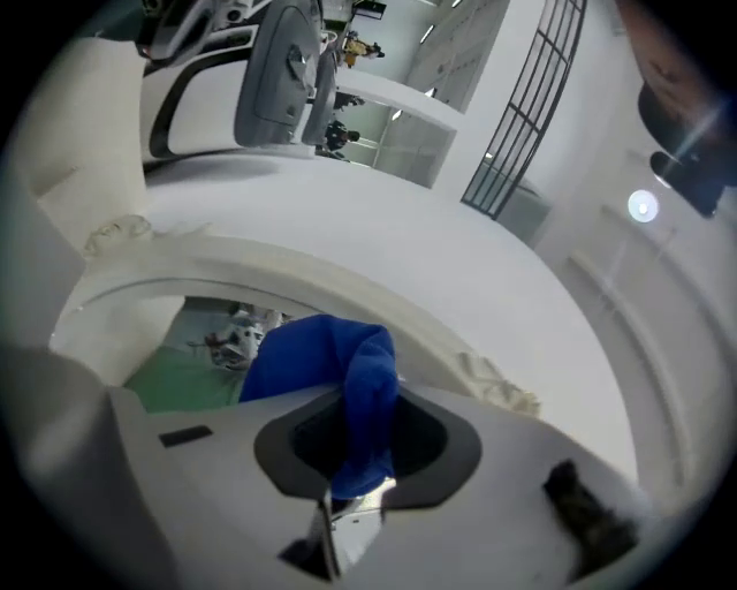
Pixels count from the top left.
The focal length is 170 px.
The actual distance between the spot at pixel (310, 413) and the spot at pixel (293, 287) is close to fourteen centimetres.
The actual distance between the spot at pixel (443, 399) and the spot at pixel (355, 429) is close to five centimetres.
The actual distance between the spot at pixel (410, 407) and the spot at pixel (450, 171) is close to two hundred fifty-seven centimetres.
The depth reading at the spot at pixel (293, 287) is seventeen centimetres.
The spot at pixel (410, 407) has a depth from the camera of seven centimetres.
